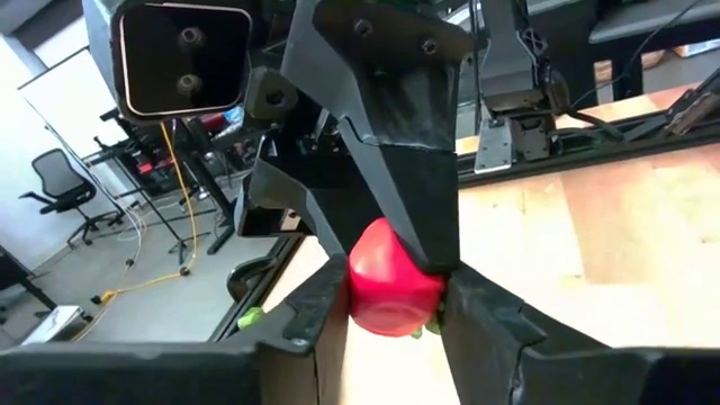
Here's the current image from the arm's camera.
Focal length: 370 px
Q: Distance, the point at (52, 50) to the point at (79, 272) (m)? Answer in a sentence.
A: A string stretched from the point at (52, 50) to the point at (79, 272) would measure 2.40 meters.
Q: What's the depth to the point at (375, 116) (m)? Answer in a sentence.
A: The point at (375, 116) sits 0.10 meters from the camera.
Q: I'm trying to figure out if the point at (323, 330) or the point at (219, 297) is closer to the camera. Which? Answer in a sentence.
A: Depth-wise, of the point at (323, 330) and the point at (219, 297), the nearer is the point at (323, 330).
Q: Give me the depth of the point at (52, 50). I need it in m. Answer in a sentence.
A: The camera depth at the point at (52, 50) is 3.86 meters.
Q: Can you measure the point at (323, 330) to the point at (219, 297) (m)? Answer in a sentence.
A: The point at (323, 330) and the point at (219, 297) sit about 2.42 meters from each other.
